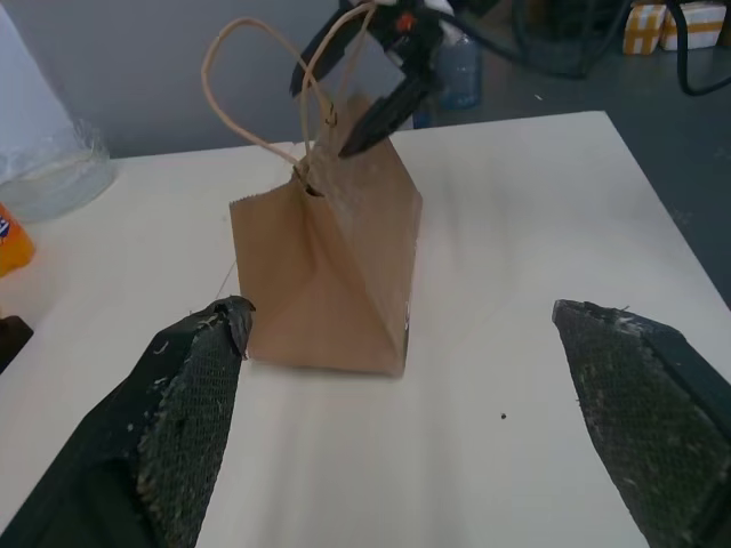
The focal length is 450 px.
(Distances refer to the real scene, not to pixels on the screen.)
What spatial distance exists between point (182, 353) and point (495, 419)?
9.28 inches

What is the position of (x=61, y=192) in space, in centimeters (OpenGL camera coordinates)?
(-40.2, 11.6, -59.7)

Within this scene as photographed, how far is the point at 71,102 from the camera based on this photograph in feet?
2.48

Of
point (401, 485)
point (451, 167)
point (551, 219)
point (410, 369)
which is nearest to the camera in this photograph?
point (401, 485)

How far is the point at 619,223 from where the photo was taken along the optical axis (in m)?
0.38

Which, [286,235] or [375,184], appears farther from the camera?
[375,184]

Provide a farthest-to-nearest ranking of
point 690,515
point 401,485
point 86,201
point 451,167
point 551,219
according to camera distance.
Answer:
point 86,201 → point 451,167 → point 551,219 → point 401,485 → point 690,515

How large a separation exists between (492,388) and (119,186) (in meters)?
0.59

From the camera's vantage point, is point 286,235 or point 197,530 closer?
point 197,530

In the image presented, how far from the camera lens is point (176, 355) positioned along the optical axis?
0.232 ft

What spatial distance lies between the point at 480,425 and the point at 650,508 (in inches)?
8.04

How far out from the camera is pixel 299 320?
0.29 meters

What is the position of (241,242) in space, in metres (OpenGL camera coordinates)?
(-0.066, 0.020, -0.246)

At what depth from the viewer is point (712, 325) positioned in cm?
29.3

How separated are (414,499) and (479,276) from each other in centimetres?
18.0

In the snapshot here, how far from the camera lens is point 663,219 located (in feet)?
1.24

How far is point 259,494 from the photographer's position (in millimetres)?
263

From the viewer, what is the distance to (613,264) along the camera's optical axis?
347mm

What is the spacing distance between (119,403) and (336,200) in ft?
0.67

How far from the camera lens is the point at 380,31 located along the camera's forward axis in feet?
0.94

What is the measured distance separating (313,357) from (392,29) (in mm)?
217

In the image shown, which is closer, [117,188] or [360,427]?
[360,427]

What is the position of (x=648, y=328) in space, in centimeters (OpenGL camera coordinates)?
(4.6, -0.8, -7.3)
